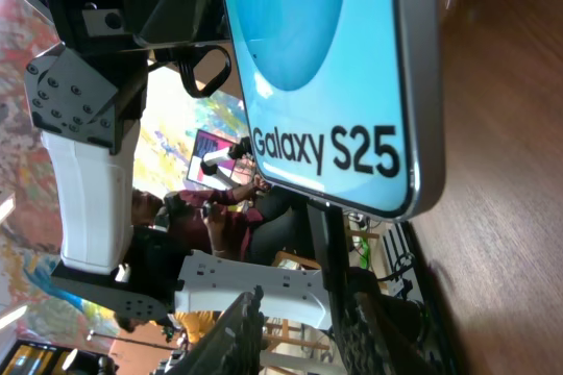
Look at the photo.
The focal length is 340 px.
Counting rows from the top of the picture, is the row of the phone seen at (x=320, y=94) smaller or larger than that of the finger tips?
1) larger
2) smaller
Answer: 2
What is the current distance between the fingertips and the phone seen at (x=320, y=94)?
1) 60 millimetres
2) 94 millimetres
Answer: 1
